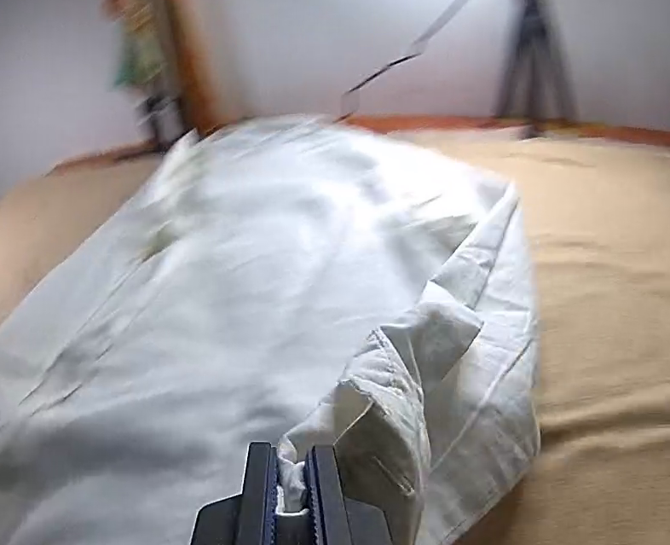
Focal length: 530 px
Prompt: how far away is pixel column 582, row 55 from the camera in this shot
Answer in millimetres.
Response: about 554 millimetres

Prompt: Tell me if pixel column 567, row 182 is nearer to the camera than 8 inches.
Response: no

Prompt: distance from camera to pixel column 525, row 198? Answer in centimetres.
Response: about 42.2 centimetres

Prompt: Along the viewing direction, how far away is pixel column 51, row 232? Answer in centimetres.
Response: about 54.3 centimetres

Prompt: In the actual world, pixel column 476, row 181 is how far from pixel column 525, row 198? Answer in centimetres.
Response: about 4.5 centimetres

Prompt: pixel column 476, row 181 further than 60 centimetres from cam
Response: no

